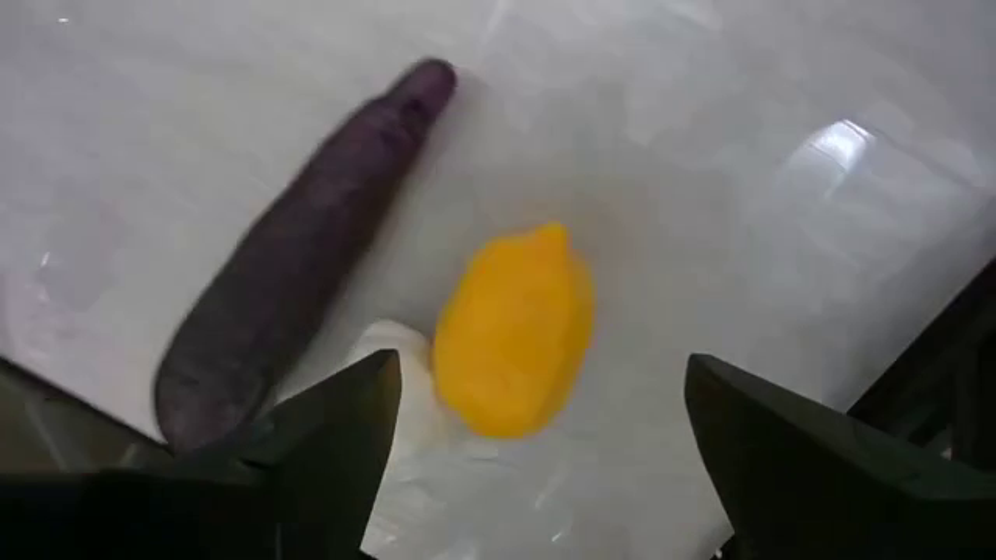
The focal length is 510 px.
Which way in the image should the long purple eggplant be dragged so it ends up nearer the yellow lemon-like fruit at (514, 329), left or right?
Right

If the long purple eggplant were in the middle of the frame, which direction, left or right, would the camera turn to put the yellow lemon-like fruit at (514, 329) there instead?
Right

